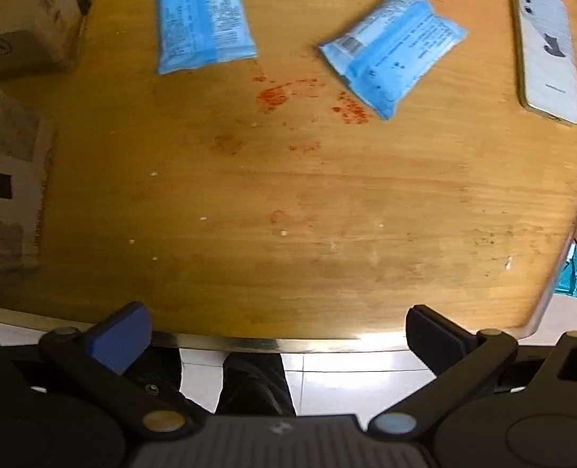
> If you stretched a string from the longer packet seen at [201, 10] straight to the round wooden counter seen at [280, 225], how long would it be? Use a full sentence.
The real-world distance between the longer packet seen at [201, 10] and the round wooden counter seen at [280, 225] is approximately 18.8 cm.
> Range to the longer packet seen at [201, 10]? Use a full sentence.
In camera coordinates, the longer packet seen at [201, 10] has a depth of 28.1 cm.
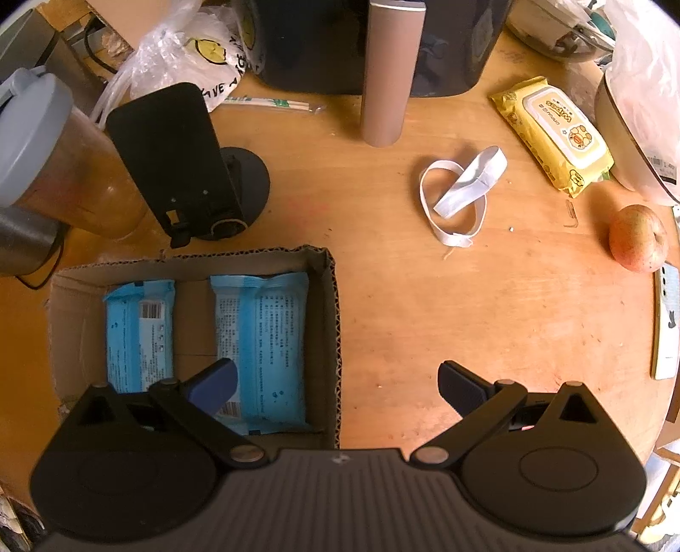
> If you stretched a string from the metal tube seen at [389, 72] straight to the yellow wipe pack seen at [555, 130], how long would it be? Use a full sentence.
The real-world distance between the metal tube seen at [389, 72] and the yellow wipe pack seen at [555, 130] is approximately 18.9 cm.
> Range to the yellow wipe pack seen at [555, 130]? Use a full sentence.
In camera coordinates, the yellow wipe pack seen at [555, 130] has a depth of 22.3 cm.
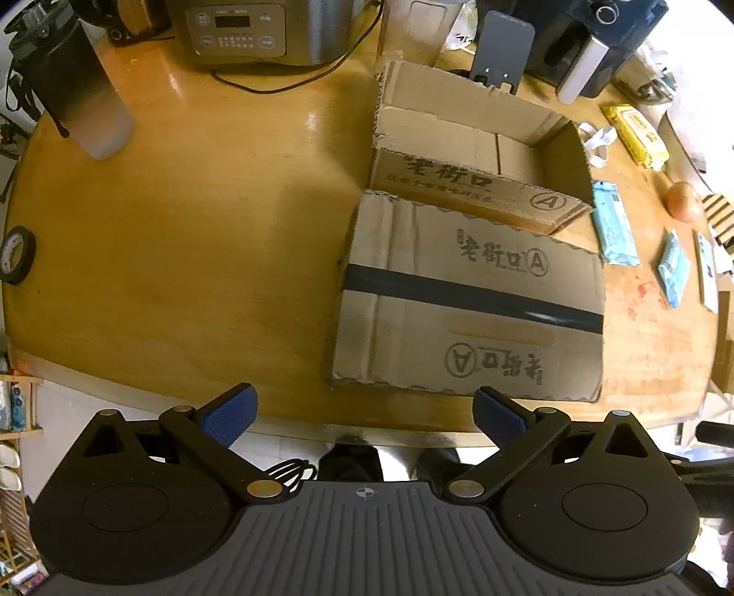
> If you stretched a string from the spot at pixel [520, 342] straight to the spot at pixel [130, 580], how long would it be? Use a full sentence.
The real-world distance between the spot at pixel [520, 342] and the spot at pixel [130, 580] is approximately 24.8 cm.
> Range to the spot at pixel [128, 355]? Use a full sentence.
In camera coordinates, the spot at pixel [128, 355] has a depth of 25.7 cm.
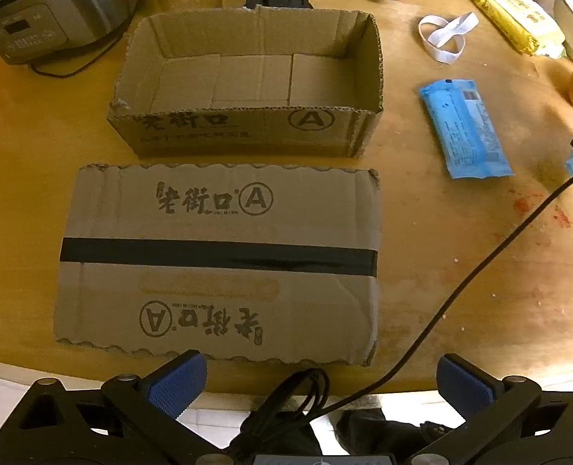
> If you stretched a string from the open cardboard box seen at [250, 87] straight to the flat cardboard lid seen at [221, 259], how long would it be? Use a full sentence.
The real-world distance between the open cardboard box seen at [250, 87] and the flat cardboard lid seen at [221, 259] is approximately 18.9 cm.
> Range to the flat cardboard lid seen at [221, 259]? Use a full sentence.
In camera coordinates, the flat cardboard lid seen at [221, 259] has a depth of 21.7 cm.
